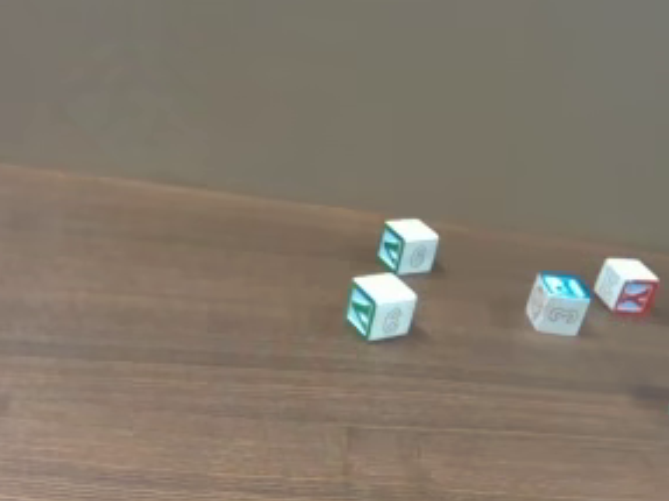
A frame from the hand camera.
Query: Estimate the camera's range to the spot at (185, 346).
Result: about 41.8 centimeters
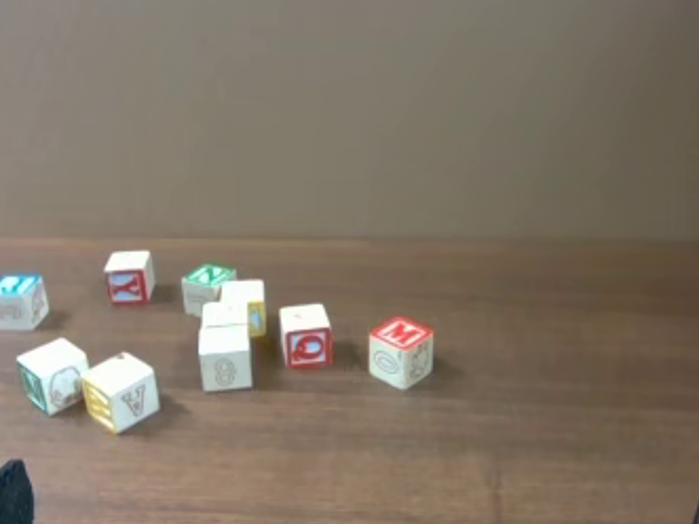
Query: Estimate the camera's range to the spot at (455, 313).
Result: about 50.7 centimeters
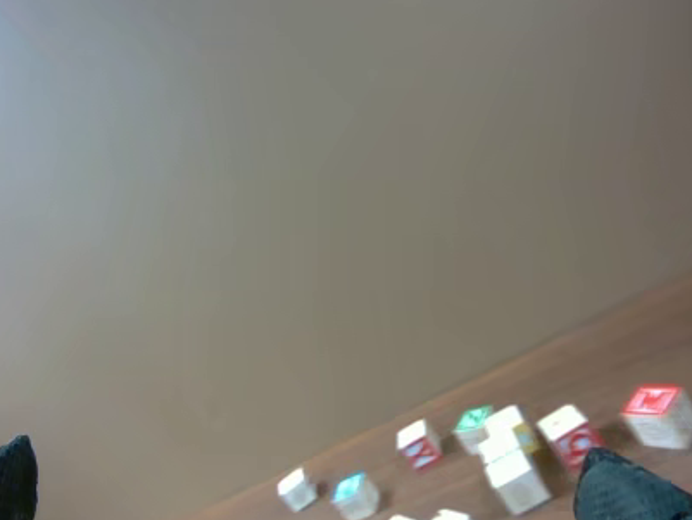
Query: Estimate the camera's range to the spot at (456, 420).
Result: about 58.9 centimeters
